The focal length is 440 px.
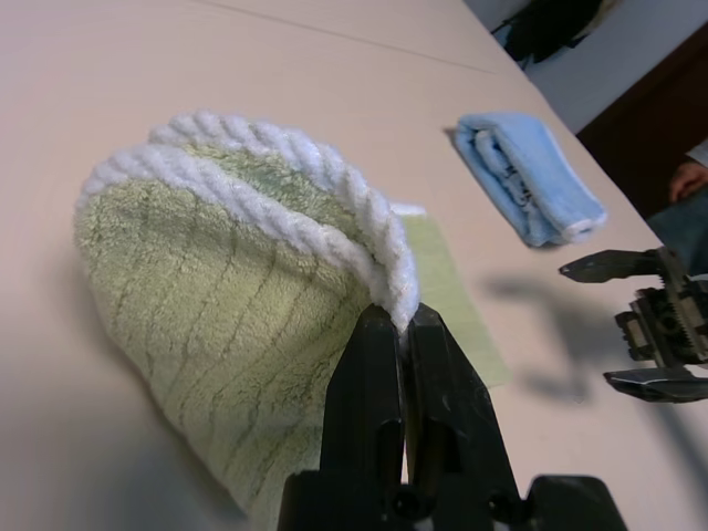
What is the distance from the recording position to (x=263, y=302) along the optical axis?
0.123 m

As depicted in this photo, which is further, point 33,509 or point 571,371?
point 571,371

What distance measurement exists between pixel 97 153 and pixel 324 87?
0.697ft

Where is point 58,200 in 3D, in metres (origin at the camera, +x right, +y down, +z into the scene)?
(-0.140, -0.033, 0.206)

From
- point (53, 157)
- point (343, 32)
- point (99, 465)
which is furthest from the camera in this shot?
point (343, 32)

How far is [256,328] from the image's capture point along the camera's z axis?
125mm

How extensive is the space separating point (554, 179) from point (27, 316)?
0.412 metres

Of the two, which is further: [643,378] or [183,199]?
[643,378]

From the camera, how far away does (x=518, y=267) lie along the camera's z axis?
390mm

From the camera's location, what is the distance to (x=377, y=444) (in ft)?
0.237

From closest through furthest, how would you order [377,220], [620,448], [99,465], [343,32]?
[377,220], [99,465], [620,448], [343,32]

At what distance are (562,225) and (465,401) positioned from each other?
359mm

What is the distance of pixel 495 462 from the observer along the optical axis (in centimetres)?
6.9

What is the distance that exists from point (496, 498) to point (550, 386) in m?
0.284

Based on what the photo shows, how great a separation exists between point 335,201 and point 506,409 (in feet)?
0.721

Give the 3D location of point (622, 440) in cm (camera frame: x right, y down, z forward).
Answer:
(20.0, 12.7, 32.2)

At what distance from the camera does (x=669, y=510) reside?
1.001ft

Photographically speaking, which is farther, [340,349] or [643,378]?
[643,378]

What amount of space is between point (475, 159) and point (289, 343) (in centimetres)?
37.4

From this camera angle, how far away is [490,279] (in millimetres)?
356

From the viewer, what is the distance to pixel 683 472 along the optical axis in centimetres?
33.8

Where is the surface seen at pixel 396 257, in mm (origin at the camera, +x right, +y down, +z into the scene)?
(11, -3, 109)

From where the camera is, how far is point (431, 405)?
0.078 meters
